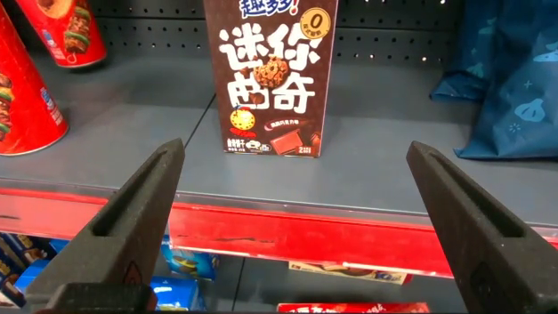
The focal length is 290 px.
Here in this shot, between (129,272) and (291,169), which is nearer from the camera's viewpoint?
(129,272)

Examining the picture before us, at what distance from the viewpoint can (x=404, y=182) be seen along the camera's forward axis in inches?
10.02

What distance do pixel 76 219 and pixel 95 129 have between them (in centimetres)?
11.0

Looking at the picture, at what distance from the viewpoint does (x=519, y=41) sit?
272mm

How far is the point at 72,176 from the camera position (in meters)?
0.256

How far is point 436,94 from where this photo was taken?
0.381 metres

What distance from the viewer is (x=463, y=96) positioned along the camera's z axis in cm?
36.8

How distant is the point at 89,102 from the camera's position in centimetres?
35.7

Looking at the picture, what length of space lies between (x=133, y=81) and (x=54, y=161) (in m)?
0.173

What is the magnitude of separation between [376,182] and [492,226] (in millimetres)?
178

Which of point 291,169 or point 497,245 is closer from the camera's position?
point 497,245

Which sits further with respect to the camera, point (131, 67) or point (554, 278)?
point (131, 67)

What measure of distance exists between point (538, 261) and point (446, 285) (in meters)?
0.686

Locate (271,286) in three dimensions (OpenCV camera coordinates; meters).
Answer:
(-0.017, 0.283, 0.631)

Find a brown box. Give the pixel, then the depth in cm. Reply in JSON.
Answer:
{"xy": [270, 78], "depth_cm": 23.9}

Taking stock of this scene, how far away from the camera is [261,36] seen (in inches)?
8.77

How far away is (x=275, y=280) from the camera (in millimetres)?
641

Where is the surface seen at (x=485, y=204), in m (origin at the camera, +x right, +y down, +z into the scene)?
(0.062, 0.014, 0.087)
